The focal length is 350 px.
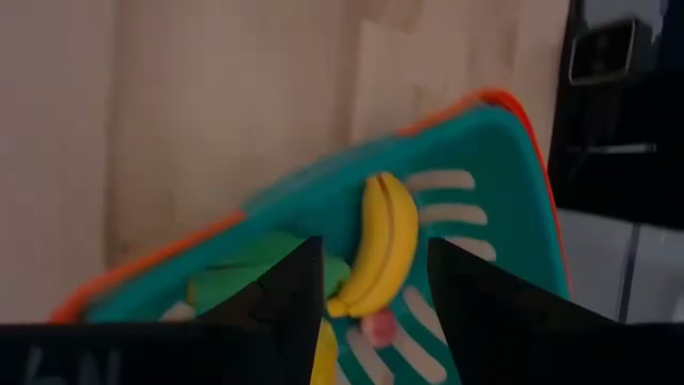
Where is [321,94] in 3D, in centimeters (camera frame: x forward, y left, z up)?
(22.6, 1.5, 6.6)

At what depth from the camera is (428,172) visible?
0.788 ft

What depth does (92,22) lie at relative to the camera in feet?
0.57

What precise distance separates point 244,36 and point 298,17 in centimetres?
3.7

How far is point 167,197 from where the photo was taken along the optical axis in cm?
19.7

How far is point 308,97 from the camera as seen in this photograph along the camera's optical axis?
22.2cm

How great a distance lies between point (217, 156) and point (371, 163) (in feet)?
0.36

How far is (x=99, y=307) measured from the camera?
4.48 inches

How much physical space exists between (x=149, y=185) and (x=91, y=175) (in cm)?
2.8

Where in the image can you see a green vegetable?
(248, 276)

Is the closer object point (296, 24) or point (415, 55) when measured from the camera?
point (296, 24)

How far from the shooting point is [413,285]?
0.26 metres

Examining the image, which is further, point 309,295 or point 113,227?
point 113,227

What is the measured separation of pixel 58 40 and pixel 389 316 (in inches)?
9.77

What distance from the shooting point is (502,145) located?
0.610 ft

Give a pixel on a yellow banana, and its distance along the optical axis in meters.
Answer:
(386, 241), 0.214 meters

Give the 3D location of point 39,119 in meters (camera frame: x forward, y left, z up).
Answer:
(0.171, 0.152, 0.038)

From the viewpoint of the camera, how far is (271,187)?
8.63 inches
